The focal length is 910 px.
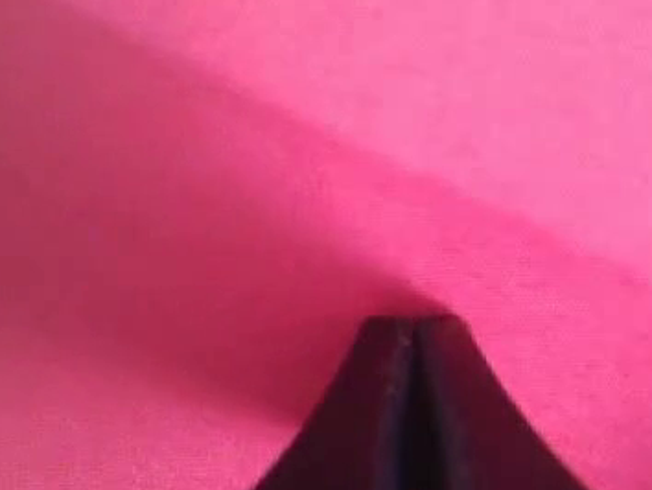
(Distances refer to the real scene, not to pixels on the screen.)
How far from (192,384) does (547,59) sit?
62 mm

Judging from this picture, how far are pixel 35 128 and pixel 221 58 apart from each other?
0.024 m

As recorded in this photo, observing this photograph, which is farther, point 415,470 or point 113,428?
point 113,428

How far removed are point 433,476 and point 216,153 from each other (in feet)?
0.146

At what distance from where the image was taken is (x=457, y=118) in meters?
0.105

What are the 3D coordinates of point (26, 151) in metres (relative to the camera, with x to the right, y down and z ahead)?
(-0.035, -0.011, 0.112)

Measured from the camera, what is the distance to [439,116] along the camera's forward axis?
0.345ft

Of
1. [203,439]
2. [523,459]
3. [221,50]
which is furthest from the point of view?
[203,439]

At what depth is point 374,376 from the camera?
0.100 meters

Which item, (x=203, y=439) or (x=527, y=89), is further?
(x=203, y=439)

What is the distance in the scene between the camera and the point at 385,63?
4.05 inches

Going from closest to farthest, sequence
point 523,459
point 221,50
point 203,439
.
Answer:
point 523,459
point 221,50
point 203,439

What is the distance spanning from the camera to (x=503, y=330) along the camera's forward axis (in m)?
0.116

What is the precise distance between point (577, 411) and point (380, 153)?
4.4cm

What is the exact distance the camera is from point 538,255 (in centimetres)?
11.1

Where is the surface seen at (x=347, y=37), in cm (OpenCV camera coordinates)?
(0.2, -2.4, 10.2)

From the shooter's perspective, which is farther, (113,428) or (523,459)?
(113,428)

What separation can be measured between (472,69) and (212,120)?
0.031 metres

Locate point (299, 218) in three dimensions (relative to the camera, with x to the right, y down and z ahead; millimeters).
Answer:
(-3, -3, 112)

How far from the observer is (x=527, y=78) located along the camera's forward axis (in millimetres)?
102

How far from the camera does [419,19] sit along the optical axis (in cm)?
10.0

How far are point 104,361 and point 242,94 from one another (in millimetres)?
41

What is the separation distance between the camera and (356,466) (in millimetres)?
84
